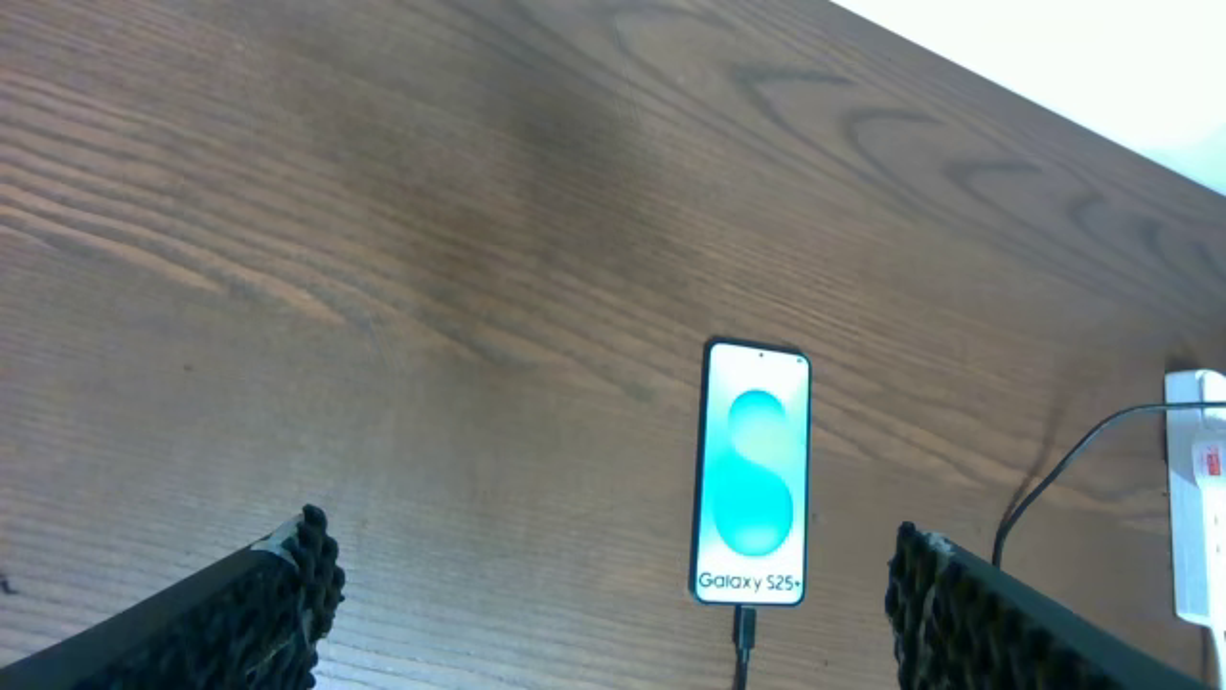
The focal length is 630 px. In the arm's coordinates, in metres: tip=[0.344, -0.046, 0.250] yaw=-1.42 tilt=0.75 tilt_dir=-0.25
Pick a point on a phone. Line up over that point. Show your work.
Phone: pixel (751, 487)
Going straight down, the gripper lands at: (451, 509)
Gap right in the image ~ 0.178 m
Gap up in the image ~ 0.013 m
Image right, in the arm's axes = (cos(yaw), sin(yaw)) = (cos(-1.42), sin(-1.42)) = (0.150, -0.989)
Image up, in the arm's axes = (-sin(yaw), cos(yaw)) = (0.989, 0.150)
Move = gap right * image right + gap up * image up = 0.178 * (0.150, -0.989) + 0.013 * (0.989, 0.150) = (0.040, -0.174) m
Target = tip + move = (0.344, -0.046) + (0.040, -0.174) = (0.384, -0.220) m
Distance to move = sqrt(0.040**2 + (-0.174)**2) = 0.179 m
Lined up already (within 0.02 m)? 0.179 >= 0.02, so no
